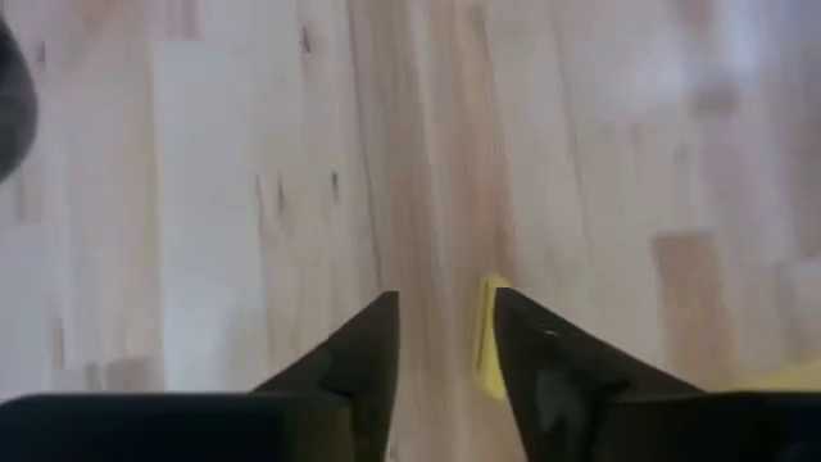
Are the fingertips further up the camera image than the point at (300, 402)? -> yes
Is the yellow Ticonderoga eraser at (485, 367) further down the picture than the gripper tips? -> yes
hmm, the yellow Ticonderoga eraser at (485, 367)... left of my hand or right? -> right
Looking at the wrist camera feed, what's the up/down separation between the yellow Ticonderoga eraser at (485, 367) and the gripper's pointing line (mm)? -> down: 81 mm
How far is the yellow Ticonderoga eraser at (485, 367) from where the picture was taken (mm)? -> 213 mm
